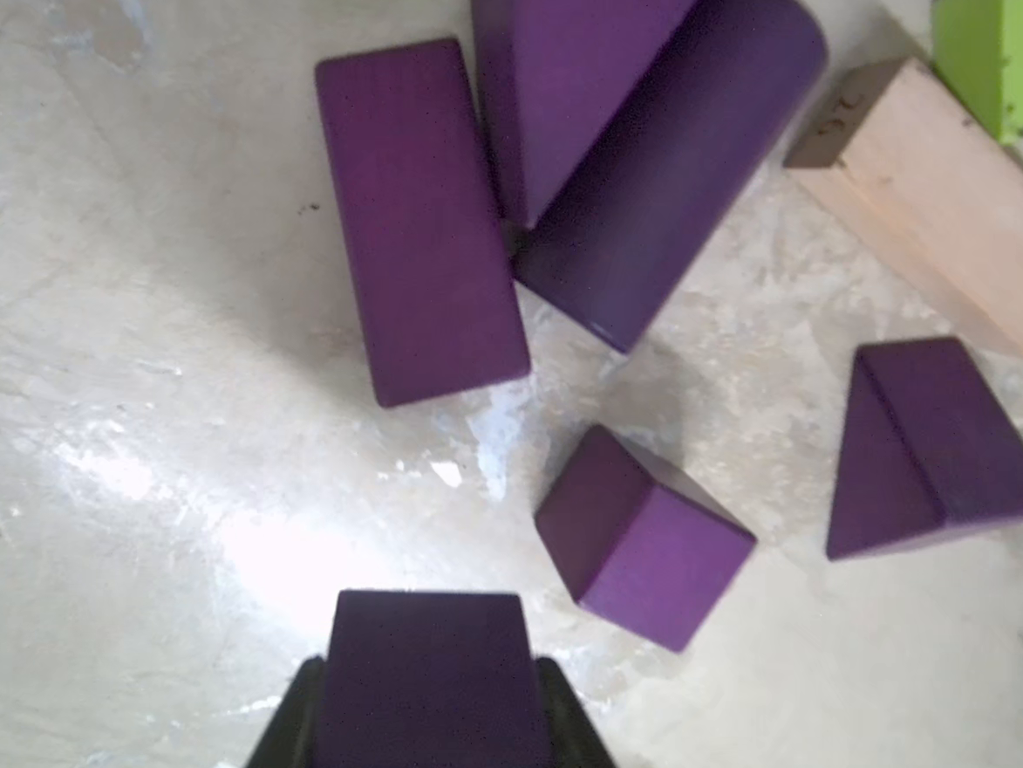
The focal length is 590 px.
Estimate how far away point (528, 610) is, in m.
0.154
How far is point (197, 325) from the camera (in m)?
0.124
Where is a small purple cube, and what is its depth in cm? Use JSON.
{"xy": [647, 550], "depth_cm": 11.7}
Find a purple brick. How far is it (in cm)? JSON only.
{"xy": [403, 139], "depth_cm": 10.8}
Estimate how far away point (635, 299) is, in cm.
10.4
